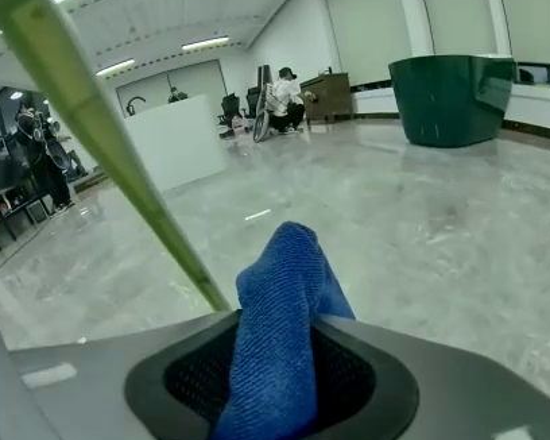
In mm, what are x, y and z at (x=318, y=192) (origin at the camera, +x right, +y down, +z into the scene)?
(173, -109, 789)

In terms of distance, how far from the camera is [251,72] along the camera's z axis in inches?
257.12

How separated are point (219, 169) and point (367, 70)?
3083mm

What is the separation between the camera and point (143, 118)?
114.7cm

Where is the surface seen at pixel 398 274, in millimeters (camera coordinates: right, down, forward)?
(243, 110, 363)

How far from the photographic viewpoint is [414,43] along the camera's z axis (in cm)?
172.2

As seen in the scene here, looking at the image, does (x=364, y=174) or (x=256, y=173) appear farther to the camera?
(x=256, y=173)

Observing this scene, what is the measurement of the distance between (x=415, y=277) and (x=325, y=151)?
47.94 inches

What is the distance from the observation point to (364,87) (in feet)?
9.62

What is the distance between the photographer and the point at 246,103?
6.35 meters

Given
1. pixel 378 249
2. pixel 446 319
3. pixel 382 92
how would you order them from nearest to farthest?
pixel 446 319, pixel 378 249, pixel 382 92

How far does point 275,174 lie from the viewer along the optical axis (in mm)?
1121

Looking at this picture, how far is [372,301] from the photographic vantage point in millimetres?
329

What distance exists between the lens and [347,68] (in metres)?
3.06

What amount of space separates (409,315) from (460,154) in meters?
1.11

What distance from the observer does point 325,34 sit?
290.9 cm

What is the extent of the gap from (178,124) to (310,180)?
40.18 inches

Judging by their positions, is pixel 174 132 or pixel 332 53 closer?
pixel 174 132

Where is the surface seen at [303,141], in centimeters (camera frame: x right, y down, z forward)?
(29.7, -80.6, 198.8)

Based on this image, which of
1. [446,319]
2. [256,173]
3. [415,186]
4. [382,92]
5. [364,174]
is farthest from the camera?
[382,92]

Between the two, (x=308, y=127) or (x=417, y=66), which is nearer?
(x=417, y=66)

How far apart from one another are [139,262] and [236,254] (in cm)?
35.4

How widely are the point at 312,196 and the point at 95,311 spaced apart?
2.608 ft
